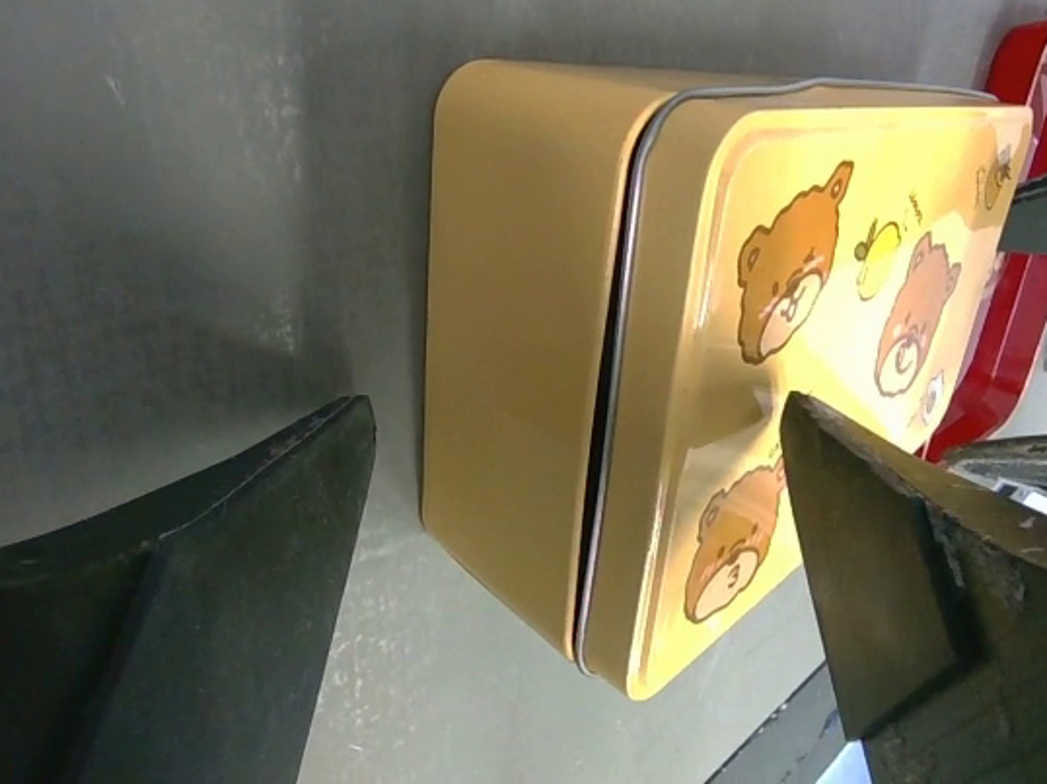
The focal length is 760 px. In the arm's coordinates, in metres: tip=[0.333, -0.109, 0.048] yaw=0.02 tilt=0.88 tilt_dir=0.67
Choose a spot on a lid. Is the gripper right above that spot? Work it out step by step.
Lid: at (812, 228)
Where the gripper would land: (573, 416)
Error right in the picture ≈ 0.032 m
Error up in the picture ≈ 0.037 m
Picture right, in the arm's axes = (cos(yaw), sin(yaw)) = (cos(0.02), sin(0.02)) = (1.000, 0.020)
Picture up, in the arm's axes = (-sin(yaw), cos(yaw)) = (-0.020, 1.000)
Move = error right × picture right + error up × picture up = 0.032 × (1.000, 0.020) + 0.037 × (-0.020, 1.000) = (0.031, 0.038) m
Goal = tip + move = (0.333, -0.109) + (0.031, 0.038) = (0.364, -0.071) m
Length of the move = √(0.031² + 0.038²) = 0.049 m
Lined up (within 0.02 m)? 0.049 ≥ 0.02, so no
